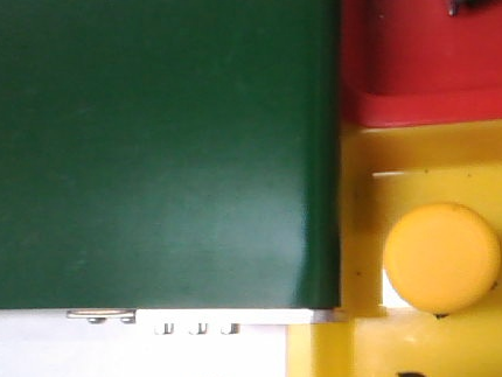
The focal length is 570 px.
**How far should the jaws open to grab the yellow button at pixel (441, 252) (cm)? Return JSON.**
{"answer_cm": 3.7}

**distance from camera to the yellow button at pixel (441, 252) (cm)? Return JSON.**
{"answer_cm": 19.4}

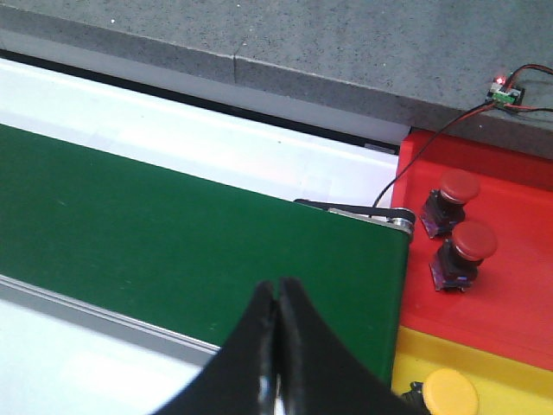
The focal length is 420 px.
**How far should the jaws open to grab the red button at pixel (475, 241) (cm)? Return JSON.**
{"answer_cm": 3.6}

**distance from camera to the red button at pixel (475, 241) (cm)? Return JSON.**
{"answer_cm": 37.3}

